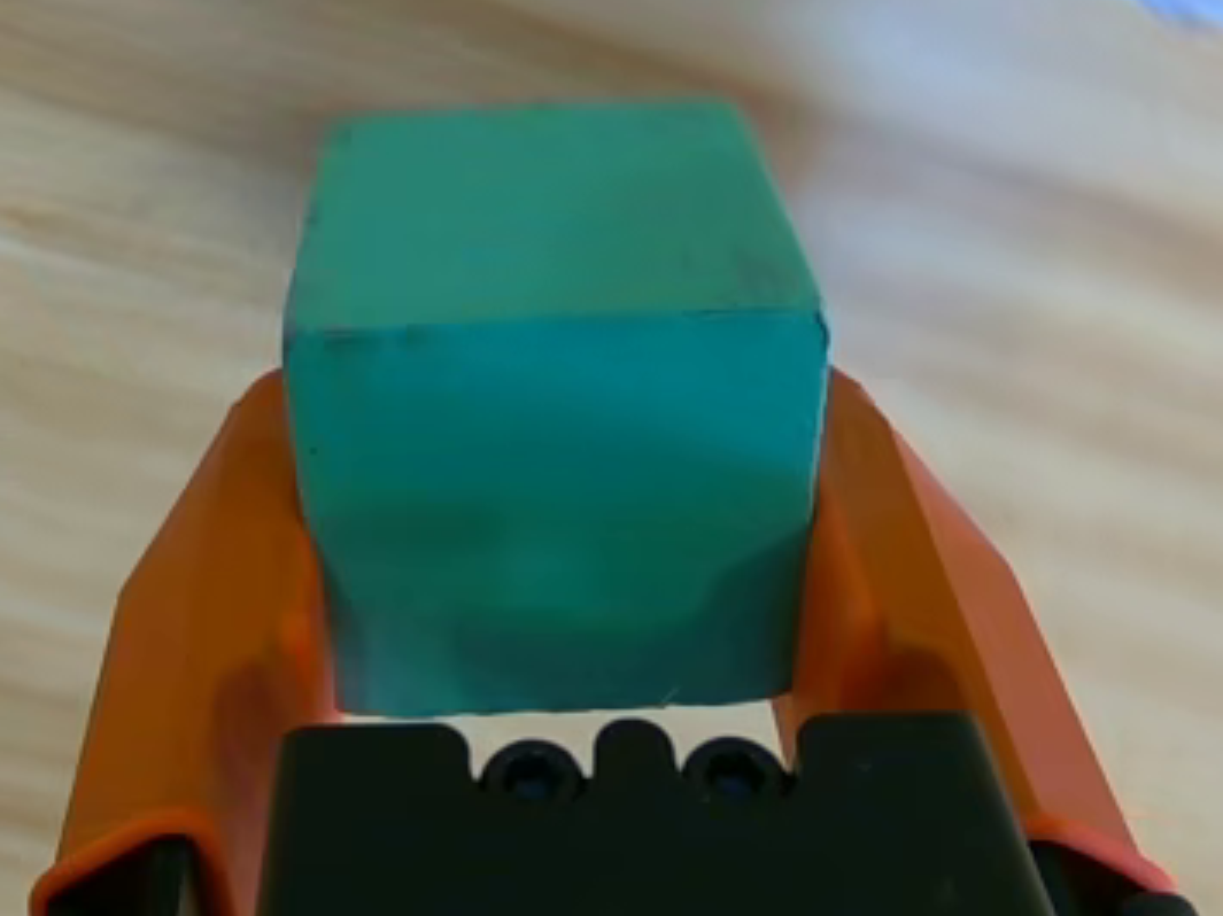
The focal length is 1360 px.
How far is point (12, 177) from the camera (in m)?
0.161
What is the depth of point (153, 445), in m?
0.181
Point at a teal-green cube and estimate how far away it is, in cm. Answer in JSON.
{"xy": [556, 339], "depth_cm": 10.3}
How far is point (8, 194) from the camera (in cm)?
16.2
